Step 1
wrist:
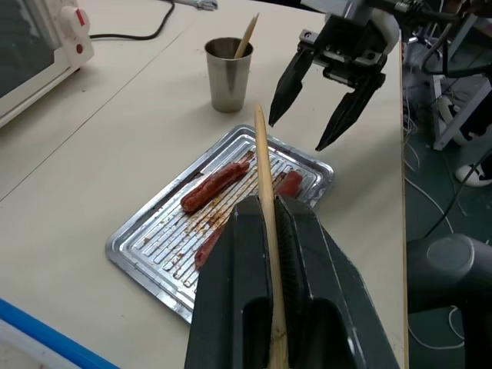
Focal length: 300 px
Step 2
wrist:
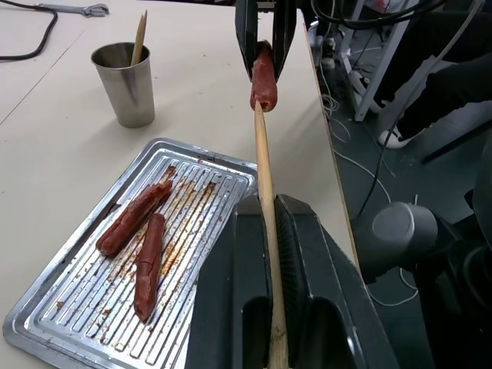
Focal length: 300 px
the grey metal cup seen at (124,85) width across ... 5.5 centimeters
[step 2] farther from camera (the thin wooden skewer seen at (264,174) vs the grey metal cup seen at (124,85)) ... The grey metal cup
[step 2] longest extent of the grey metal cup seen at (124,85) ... 9.7 centimeters
